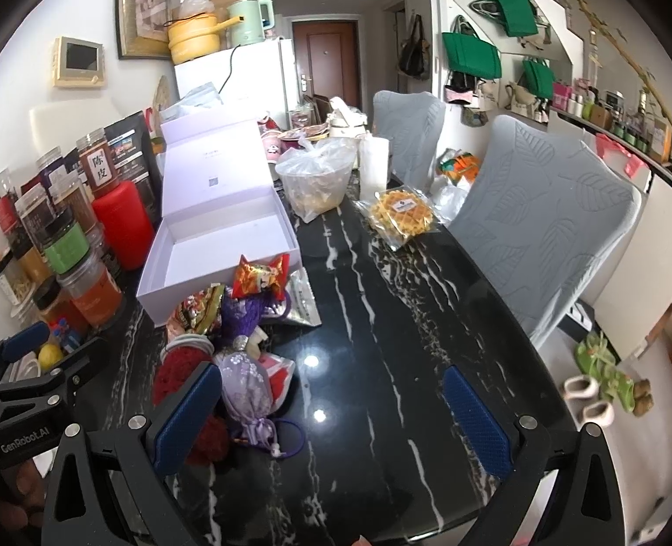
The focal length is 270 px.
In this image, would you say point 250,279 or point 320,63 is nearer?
point 250,279

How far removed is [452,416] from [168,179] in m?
0.61

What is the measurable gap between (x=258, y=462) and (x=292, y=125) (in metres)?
0.98

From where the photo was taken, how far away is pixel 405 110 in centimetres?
77.4

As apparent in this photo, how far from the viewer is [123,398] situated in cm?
22.1

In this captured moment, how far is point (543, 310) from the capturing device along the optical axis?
1.357ft

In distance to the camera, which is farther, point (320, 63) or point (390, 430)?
point (320, 63)

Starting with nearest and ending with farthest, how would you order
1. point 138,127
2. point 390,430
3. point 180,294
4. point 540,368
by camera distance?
point 390,430, point 540,368, point 180,294, point 138,127

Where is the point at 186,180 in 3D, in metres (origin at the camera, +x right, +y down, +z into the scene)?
(-0.295, -0.187, 0.455)

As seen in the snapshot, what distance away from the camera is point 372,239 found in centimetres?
42.2

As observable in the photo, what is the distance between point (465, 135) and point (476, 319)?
213.1 cm

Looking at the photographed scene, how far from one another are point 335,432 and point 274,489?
76 mm

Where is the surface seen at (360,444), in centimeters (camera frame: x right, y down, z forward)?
(2.2, 14.8, 19.9)

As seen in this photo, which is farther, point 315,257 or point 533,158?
point 533,158

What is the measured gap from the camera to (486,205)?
58.4 centimetres

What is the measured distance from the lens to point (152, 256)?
0.34m

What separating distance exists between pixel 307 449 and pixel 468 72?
2.13m

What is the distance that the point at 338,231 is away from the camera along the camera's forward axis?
445 mm

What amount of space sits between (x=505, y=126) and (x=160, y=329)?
0.81 metres

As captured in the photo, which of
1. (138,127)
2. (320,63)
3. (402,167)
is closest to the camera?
(138,127)

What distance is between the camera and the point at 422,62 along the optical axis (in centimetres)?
159.1

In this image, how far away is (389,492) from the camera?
0.16 m

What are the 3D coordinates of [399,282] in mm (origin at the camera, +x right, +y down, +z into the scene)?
(82, 12, 347)
